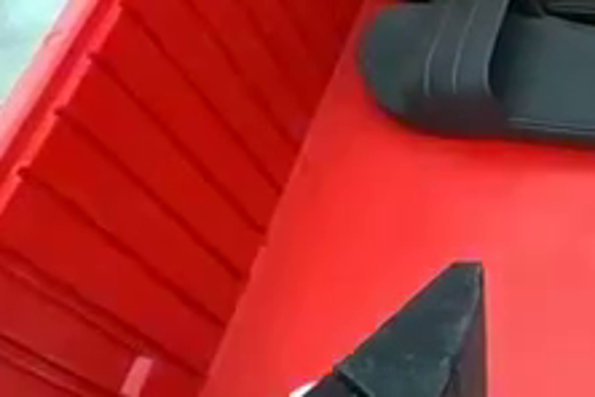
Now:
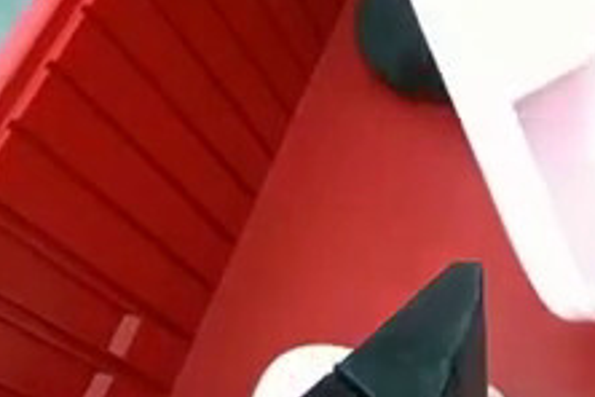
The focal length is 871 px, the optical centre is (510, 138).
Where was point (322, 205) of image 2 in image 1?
[331, 239]
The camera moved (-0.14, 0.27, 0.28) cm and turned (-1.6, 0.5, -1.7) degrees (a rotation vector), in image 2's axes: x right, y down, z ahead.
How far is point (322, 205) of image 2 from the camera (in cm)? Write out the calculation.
In image 1: (331, 239)
Lens distortion: small
With the camera's turn undone = (331, 239) rotated by (1.6, -0.5, 1.7) degrees = (321, 209)
Disparity in y = 209 − 205 = 4 px, too small to triangulate
Estimated depth ≈ 55.2 cm
